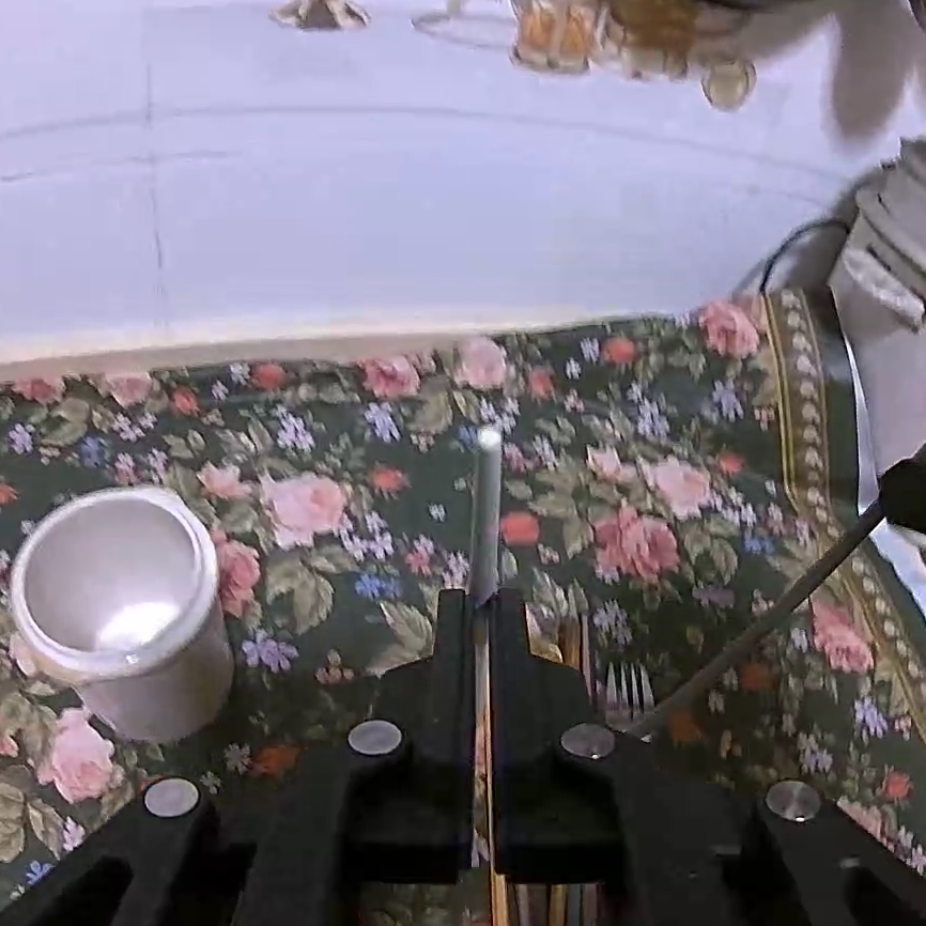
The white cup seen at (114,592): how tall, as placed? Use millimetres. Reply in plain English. Its top is 93 mm up.
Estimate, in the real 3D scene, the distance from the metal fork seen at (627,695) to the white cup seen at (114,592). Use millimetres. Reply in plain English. Close to 263 mm.
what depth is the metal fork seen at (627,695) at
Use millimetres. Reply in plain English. Looks like 326 mm.
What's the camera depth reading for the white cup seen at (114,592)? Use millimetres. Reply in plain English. Approximately 266 mm.
